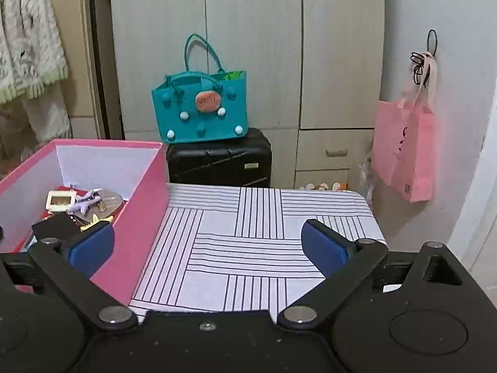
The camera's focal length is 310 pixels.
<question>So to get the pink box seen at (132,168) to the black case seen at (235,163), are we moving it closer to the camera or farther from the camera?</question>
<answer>Farther.</answer>
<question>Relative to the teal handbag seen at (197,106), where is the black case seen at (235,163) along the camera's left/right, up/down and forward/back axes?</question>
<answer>12.5 centimeters right, 18.4 centimeters down and 5.6 centimeters forward.</answer>
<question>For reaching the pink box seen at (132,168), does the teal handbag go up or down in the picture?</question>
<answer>Down.</answer>
